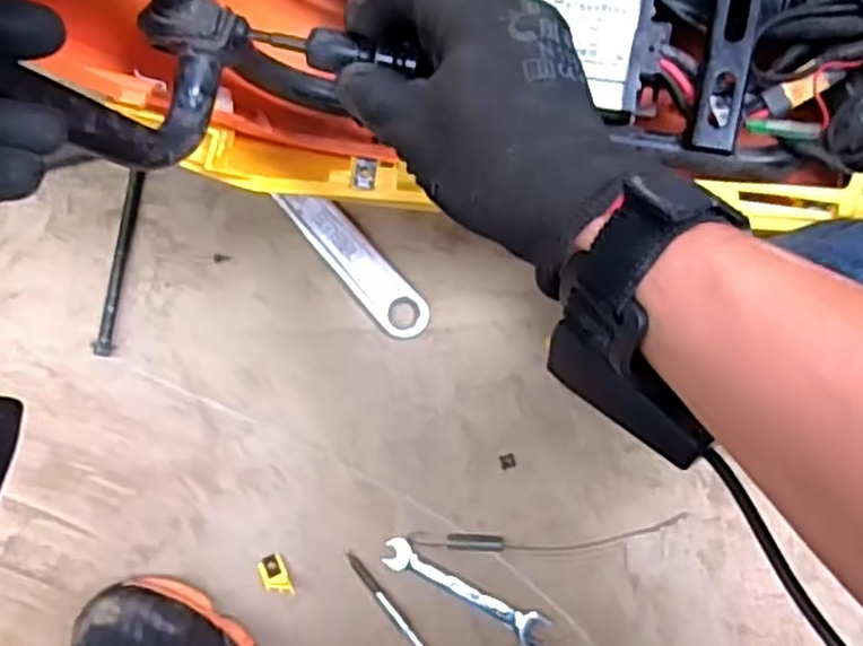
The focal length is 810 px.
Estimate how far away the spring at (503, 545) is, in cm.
61.0
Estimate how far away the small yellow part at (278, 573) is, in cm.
60.4
